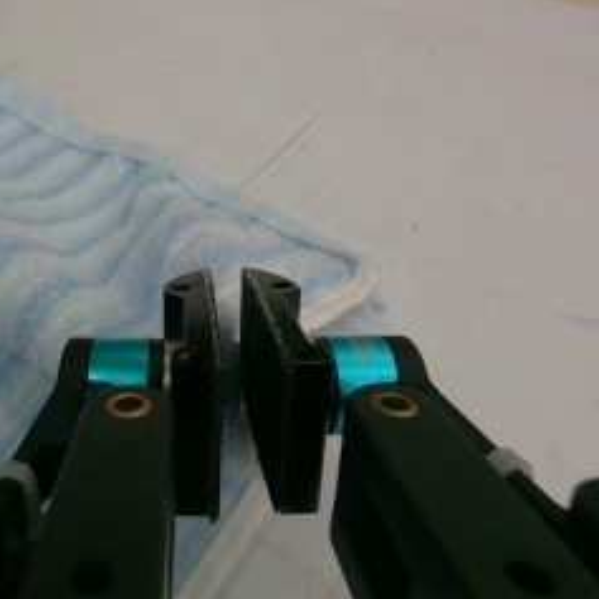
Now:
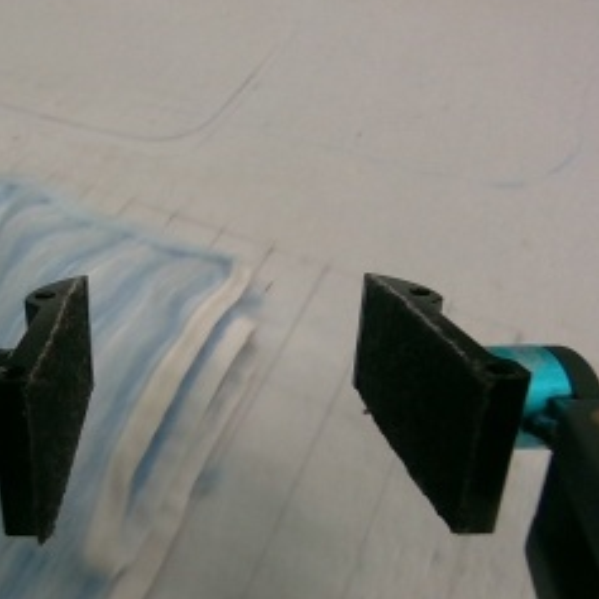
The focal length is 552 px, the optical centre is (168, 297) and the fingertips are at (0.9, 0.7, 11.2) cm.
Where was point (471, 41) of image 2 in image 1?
[561, 122]
